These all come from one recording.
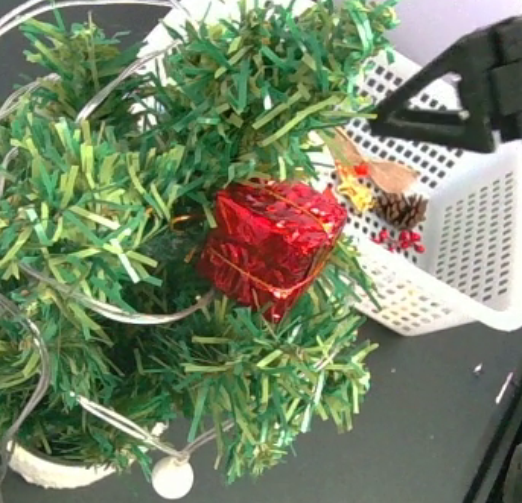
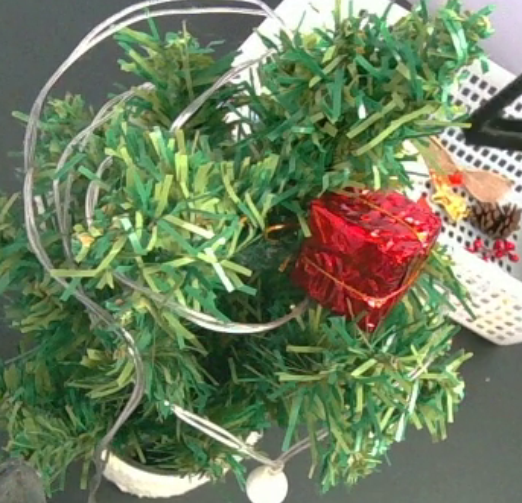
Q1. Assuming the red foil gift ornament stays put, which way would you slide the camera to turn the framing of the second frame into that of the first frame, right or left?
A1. right

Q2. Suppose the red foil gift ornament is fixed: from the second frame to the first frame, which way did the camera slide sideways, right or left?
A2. right

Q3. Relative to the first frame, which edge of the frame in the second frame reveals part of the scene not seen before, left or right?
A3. left

